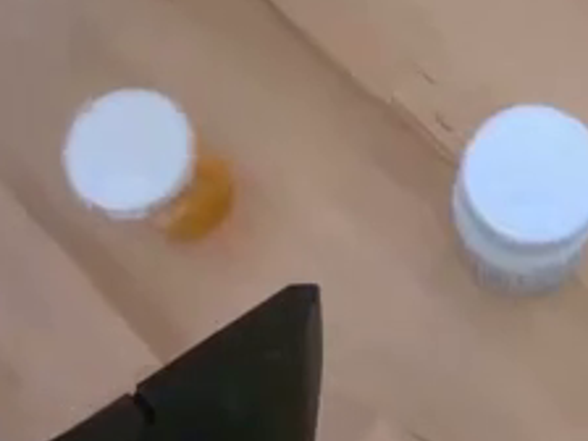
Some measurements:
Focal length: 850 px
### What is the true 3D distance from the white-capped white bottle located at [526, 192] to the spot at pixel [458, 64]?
12.7 cm

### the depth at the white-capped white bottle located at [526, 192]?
24.7 cm

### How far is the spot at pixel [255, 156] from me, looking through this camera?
36.9 cm

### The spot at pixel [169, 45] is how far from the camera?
38.9 cm

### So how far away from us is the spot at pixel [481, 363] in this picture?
33.0 cm

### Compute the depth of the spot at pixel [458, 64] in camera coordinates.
35.9 cm

